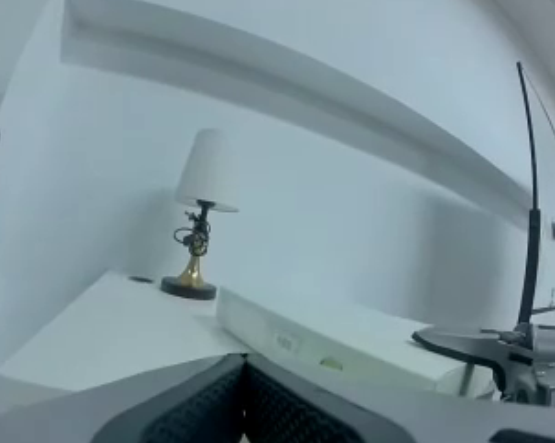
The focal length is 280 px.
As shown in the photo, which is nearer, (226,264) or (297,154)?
(226,264)

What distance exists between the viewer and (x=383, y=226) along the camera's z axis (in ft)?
3.565

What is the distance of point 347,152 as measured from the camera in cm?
102.2

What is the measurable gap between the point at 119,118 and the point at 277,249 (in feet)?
2.069

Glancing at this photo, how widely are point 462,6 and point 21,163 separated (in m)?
2.359

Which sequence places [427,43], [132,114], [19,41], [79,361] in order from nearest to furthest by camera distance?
[79,361]
[19,41]
[132,114]
[427,43]

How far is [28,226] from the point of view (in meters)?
0.570

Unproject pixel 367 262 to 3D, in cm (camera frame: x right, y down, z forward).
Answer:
(34.3, 15.7, 104.3)

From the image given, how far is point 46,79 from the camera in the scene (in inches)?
22.11

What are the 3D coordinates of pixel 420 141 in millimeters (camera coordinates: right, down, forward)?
(662, -359, 1194)

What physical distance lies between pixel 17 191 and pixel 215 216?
56.7 centimetres

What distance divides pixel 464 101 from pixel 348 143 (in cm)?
70.5

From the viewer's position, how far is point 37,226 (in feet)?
1.915

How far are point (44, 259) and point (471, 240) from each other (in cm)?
185.8

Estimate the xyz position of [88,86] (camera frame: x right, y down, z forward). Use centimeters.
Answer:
(-54.8, -40.1, 64.9)

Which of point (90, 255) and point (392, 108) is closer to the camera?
point (90, 255)

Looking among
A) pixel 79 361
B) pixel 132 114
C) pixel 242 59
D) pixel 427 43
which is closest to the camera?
pixel 79 361

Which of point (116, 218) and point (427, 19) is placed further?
point (427, 19)

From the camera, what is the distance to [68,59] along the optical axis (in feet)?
2.029

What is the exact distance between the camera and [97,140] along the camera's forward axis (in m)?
0.662

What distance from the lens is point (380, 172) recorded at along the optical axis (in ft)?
3.577

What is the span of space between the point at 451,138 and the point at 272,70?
0.836 meters

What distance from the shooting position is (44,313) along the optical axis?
0.580m
